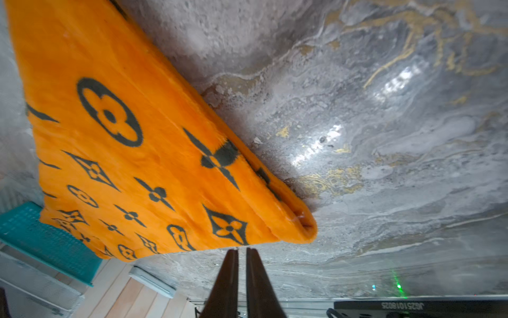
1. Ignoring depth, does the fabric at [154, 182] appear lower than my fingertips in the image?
No.
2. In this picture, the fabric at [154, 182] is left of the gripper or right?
The lateral correction needed for the fabric at [154, 182] is to the left.
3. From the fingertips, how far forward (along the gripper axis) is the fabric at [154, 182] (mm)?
Looking down the gripper's axis, the fingertips are behind the fabric at [154, 182] by 101 mm.
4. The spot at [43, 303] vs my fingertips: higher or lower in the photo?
In the photo, the spot at [43, 303] appears lower than the fingertips.
